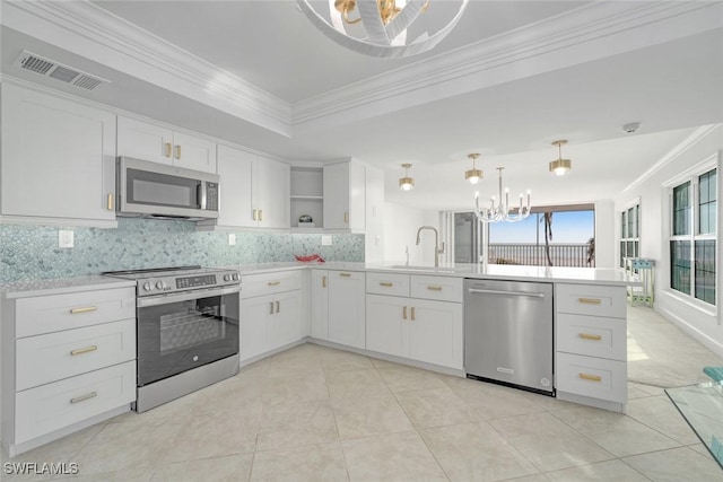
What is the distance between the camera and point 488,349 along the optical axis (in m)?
2.76

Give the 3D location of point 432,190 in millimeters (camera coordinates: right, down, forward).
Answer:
(1581, -1139, 7457)

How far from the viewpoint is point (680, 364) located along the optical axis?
3.21 m

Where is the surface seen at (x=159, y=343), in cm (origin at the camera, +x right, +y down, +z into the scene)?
(-145, 74, 240)

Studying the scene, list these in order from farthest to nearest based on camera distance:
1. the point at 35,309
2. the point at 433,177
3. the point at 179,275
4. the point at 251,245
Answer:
the point at 433,177, the point at 251,245, the point at 179,275, the point at 35,309

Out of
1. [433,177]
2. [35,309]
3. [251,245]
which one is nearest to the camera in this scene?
[35,309]

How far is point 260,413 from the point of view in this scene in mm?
2273

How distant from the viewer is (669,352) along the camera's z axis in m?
3.53

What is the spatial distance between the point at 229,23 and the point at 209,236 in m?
2.06

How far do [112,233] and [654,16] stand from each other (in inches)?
146

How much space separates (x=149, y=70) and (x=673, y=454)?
375cm

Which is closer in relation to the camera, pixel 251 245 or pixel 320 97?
pixel 320 97

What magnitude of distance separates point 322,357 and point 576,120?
310cm

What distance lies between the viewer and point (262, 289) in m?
3.27

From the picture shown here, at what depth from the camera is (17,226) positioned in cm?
216

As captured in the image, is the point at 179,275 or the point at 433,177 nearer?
the point at 179,275

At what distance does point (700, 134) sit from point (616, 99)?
2.64m

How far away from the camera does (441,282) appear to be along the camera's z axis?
2980mm

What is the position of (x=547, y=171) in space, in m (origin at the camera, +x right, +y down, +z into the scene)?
(3.04, -1.15, 5.45)

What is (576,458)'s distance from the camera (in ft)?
5.93

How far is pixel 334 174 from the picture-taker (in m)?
3.99

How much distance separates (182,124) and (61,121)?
0.78 meters

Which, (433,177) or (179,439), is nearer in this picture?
(179,439)
